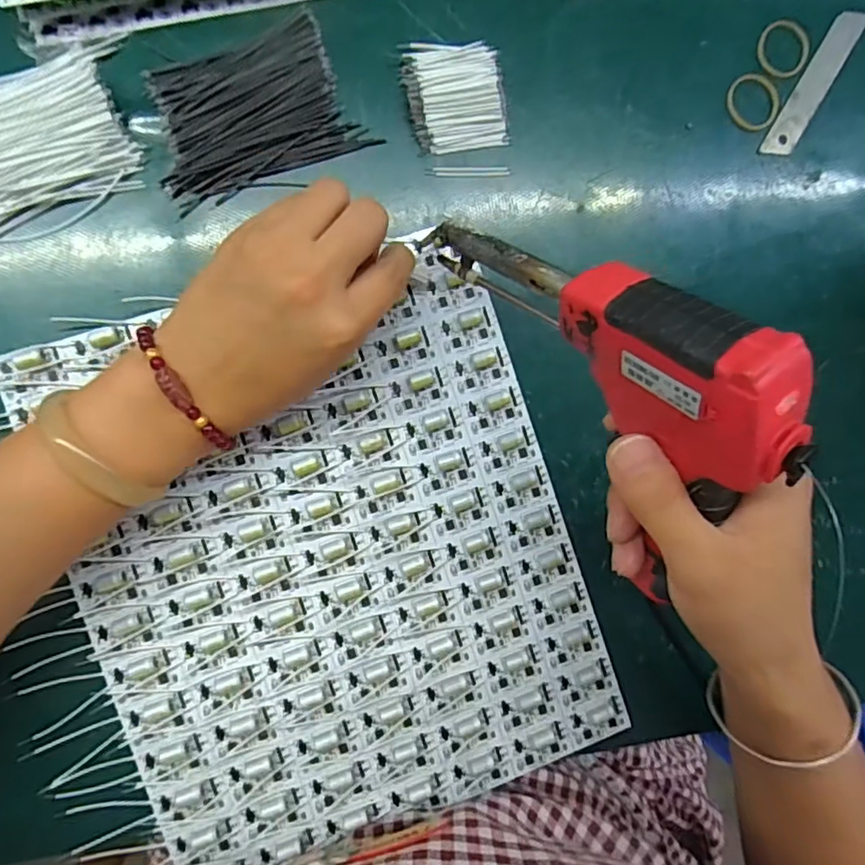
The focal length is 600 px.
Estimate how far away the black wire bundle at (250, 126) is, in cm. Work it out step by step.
Opposite edges: (183, 213), (384, 139)
True span ≈ 10.6 cm
Span in the image = √((384 - 183)² + (213 - 139)²) = 214 px
Distance from the camera = focal length · true span / span in the image = 600 · 10.6 / 214 = 29.7 cm
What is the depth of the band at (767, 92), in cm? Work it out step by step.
Opposite edges: (752, 72), (752, 132)
True span ≈ 3.4 cm
Span in the image = 132 - 72 = 60 px
Distance from the camera = focal length · true span / span in the image = 600 · 3.4 / 60 = 34.0 cm
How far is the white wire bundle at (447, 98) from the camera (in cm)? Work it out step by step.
Opposite edges: (452, 44), (452, 153)
True span ≈ 5.6 cm
Span in the image = 153 - 44 = 109 px
Distance from the camera = focal length · true span / span in the image = 600 · 5.6 / 109 = 30.8 cm
